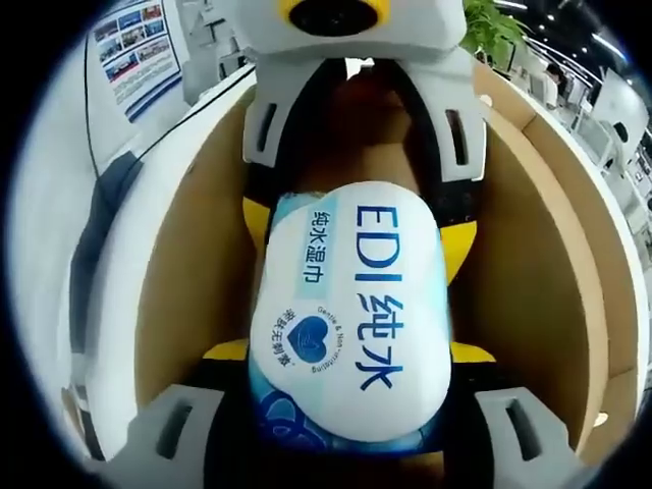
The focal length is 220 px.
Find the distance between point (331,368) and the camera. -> 6.2 centimeters.
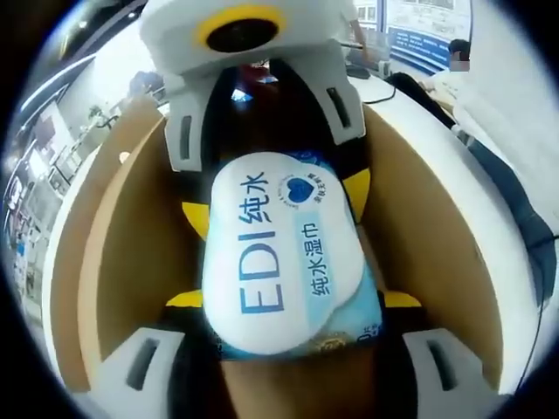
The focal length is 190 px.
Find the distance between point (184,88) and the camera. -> 6.8 centimeters.
